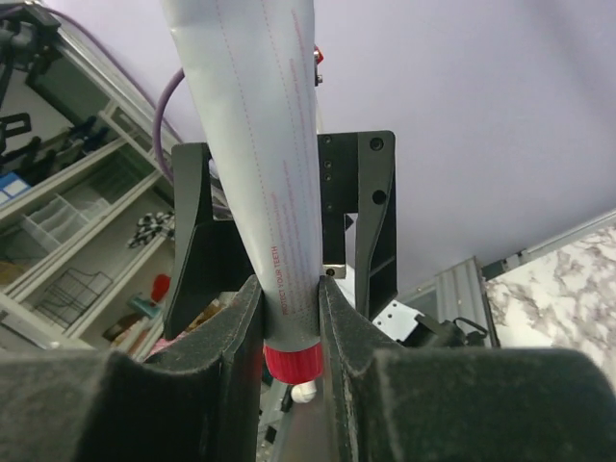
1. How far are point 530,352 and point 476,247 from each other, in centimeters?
I get 78.7 centimeters.
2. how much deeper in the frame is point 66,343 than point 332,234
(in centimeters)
by 158.8 centimeters
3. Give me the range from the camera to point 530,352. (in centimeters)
3.4 centimeters from the camera.
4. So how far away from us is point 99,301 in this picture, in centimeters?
It's 202.5 centimeters away.
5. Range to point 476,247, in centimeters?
75.6 centimeters or so.
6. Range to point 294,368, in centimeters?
It's roughly 14.4 centimeters from the lens.
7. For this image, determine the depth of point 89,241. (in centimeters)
Point 89,241 sits about 213.3 centimeters away.
